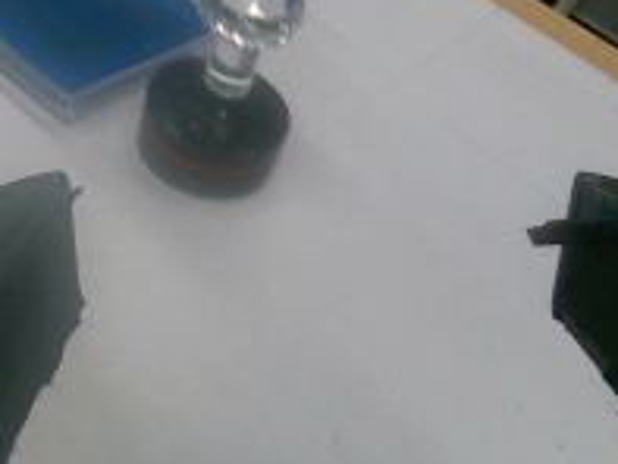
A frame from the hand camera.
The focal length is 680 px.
**What's nearer the camera in this picture, pixel (305, 161) or pixel (221, 26)?**
The closer one is pixel (221, 26).

**Checking: how far is pixel (280, 271) from my camera right now, in cm? Roughly is fine.**
It's 23 centimetres away.

**Could you tell me how far apart pixel (221, 26) and pixel (227, 126) really are, in cm? Roughly is fine.**
Around 4 centimetres.

**Measure pixel (481, 214) to pixel (305, 161), straight line. Use cm. Roughly is fine.**
Around 8 centimetres.

**Which sits closer to the camera, pixel (227, 126) or pixel (481, 214), in this frame?**
Pixel (227, 126) is in front.

